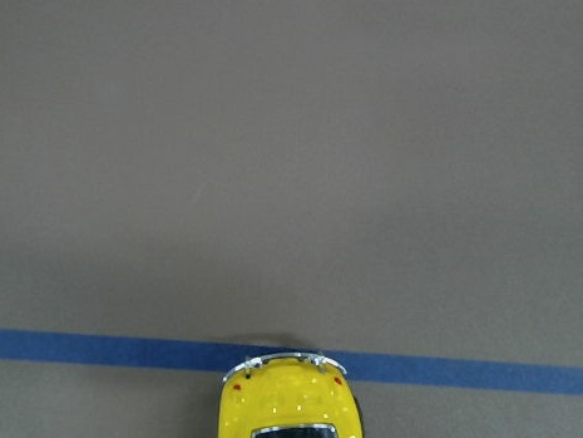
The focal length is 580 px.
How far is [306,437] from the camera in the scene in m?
0.172

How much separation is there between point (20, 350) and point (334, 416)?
0.359 ft

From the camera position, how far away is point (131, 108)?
0.673 ft

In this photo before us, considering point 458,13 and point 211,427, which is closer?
point 211,427

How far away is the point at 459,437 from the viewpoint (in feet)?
0.683

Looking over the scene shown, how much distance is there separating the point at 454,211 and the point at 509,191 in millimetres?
22

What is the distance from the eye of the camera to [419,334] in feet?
0.687

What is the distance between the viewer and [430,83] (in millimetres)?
217

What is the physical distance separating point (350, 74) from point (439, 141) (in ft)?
0.133

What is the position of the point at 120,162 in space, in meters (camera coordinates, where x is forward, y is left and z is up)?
(0.203, 0.060, 0.020)

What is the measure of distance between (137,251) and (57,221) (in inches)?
1.17

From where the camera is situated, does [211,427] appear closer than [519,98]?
Yes

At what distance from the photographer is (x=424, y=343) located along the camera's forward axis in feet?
0.687

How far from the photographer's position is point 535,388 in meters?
0.212

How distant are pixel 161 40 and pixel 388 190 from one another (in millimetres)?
98

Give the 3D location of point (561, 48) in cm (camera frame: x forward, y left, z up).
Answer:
(22.3, -10.0, 6.4)

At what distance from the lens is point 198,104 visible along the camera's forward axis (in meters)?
0.208

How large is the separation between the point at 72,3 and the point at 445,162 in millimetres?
146

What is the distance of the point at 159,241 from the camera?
203mm

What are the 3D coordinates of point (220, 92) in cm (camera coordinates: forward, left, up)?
(20.9, 2.6, 4.5)
